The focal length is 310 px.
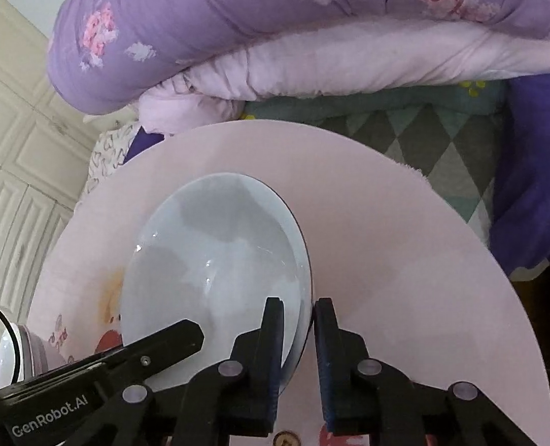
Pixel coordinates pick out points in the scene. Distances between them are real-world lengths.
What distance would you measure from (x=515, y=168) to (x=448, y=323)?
315 millimetres

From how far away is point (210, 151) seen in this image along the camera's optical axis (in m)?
0.28

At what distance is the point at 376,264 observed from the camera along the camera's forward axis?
165 mm

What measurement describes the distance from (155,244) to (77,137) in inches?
74.49

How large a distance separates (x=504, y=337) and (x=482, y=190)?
15.98 inches

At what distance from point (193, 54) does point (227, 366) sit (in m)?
0.45

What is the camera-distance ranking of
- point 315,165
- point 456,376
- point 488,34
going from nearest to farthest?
point 456,376 < point 315,165 < point 488,34

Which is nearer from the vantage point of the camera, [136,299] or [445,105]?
[136,299]

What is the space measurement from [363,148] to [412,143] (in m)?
0.39

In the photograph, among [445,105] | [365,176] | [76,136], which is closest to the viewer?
[365,176]

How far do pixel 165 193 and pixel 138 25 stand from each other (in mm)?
278

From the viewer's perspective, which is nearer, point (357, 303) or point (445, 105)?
point (357, 303)

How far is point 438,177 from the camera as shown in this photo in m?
0.48

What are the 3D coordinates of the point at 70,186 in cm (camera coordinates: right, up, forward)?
(-122.9, 22.1, 157.6)

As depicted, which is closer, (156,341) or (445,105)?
(156,341)

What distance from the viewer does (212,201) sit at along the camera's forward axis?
156 millimetres

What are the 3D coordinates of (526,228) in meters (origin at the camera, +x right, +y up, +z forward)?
(0.341, -0.006, 0.324)

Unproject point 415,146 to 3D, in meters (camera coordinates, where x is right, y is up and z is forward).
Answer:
(0.259, 0.144, 0.524)

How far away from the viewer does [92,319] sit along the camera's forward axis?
269 mm

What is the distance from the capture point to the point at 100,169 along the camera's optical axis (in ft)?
4.17

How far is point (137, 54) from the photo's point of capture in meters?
0.40

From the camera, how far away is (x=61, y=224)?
1.53 m

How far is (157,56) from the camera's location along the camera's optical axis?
1.321ft
